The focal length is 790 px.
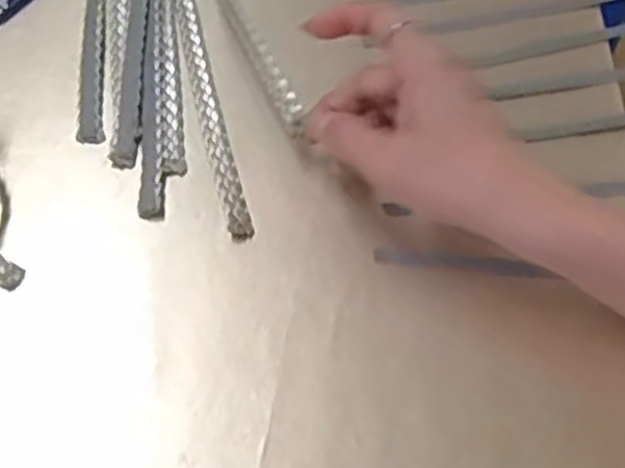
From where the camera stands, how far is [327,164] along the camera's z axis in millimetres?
418

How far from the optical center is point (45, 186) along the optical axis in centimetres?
40.2

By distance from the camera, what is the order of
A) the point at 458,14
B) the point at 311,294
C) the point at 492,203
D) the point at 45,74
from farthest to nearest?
1. the point at 458,14
2. the point at 45,74
3. the point at 311,294
4. the point at 492,203

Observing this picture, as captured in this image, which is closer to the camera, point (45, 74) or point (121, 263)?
point (121, 263)

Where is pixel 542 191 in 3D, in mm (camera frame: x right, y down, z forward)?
(97, -18, 339)

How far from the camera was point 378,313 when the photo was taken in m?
0.381

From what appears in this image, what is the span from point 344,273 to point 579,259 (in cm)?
10.8

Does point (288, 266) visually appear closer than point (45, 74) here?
Yes

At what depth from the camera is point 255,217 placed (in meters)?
0.398

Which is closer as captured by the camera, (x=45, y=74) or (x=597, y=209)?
(x=597, y=209)

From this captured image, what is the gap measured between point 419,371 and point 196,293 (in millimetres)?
110

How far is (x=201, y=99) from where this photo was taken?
1.415 feet

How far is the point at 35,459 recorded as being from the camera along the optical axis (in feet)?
1.112

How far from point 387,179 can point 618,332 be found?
134 millimetres

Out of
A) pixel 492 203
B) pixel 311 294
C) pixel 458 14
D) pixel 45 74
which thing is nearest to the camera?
pixel 492 203

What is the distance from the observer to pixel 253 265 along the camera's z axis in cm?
38.7

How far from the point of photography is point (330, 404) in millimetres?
358

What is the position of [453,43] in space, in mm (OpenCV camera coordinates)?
(84, -113, 468)

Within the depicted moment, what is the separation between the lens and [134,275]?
14.99 inches

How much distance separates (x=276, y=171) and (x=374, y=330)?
0.099 metres

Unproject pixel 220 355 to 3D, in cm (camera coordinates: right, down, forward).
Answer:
(-4.2, 5.5, 36.6)

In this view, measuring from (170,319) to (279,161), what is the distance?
10.4 cm

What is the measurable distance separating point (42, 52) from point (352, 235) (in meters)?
0.208
